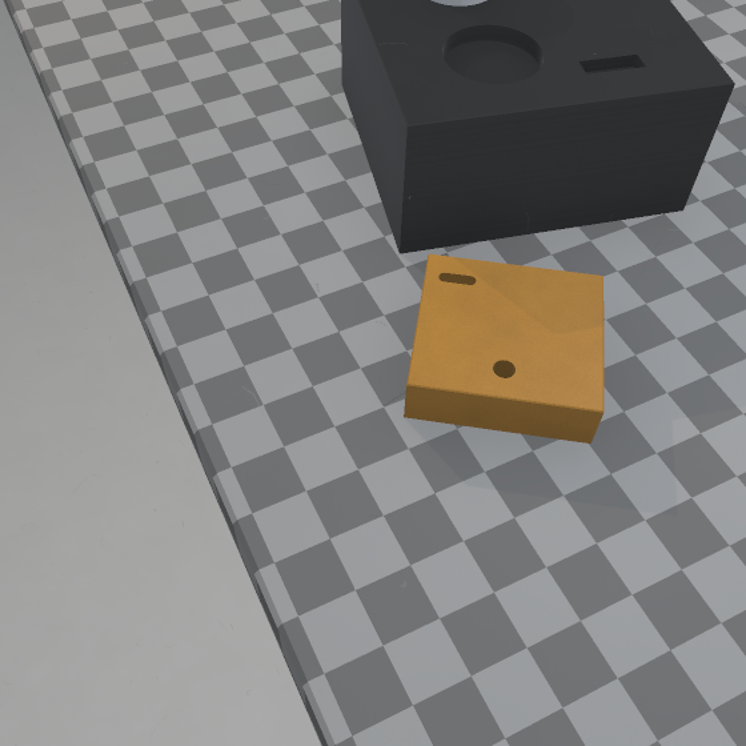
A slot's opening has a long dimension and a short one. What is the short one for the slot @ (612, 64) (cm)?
1
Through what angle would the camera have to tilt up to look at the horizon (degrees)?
53
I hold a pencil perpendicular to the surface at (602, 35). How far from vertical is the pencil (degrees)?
0
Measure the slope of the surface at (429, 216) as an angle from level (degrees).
90
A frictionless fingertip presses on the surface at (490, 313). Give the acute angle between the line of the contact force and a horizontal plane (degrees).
90
